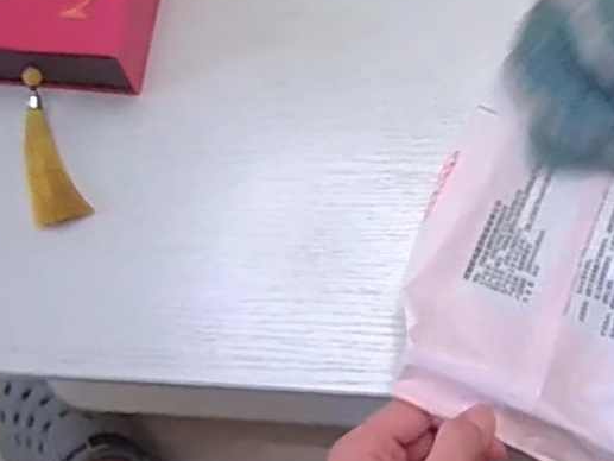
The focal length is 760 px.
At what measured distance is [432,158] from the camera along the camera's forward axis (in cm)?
42.2

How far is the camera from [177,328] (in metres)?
0.412

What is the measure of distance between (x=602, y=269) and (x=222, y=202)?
8.10 inches

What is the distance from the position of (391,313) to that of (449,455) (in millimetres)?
94

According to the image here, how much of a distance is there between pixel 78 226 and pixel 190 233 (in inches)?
2.41

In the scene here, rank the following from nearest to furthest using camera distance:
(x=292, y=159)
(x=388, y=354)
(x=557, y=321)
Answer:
(x=557, y=321)
(x=388, y=354)
(x=292, y=159)

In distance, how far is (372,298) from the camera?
0.402 meters

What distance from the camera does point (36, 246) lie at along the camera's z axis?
0.422 metres

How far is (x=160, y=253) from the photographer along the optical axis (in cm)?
42.6

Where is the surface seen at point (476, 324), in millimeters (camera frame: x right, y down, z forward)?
(78, 43, 348)

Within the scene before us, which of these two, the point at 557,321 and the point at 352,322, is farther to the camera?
the point at 352,322

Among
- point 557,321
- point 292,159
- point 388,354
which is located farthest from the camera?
point 292,159

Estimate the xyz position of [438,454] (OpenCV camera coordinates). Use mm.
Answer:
(55, 93, 321)

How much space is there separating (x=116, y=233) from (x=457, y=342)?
200 mm

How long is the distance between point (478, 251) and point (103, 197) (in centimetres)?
21.0

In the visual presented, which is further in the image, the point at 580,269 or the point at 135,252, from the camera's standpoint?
the point at 135,252

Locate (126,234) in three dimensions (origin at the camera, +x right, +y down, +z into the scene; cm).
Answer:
(-10.1, 0.2, 42.9)

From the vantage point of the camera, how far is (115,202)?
0.432 m

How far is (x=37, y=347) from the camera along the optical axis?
40.8 centimetres

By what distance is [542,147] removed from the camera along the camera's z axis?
0.374 m

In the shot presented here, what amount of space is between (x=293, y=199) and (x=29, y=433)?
0.434 m

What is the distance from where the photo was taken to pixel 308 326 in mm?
402

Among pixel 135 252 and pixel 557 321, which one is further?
pixel 135 252
